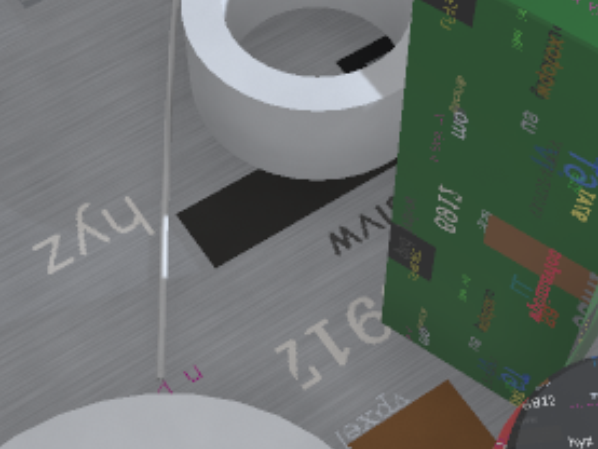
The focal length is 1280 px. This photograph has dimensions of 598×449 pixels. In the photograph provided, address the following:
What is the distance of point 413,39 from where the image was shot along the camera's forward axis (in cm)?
34.3

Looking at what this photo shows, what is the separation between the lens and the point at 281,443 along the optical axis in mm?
445

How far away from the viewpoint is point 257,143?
51.2cm

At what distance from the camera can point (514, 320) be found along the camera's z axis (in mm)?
423
